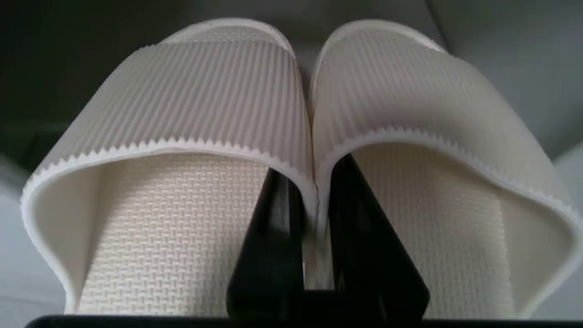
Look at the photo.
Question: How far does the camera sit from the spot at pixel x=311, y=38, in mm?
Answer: 366 millimetres.

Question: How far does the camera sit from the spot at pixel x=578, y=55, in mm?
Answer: 303 millimetres.

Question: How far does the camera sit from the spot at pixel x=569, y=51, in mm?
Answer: 306 millimetres.

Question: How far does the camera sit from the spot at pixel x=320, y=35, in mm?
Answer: 366 millimetres.

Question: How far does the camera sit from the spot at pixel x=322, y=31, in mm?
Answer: 365 millimetres.

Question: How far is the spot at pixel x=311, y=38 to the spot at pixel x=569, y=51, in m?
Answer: 0.27 metres.

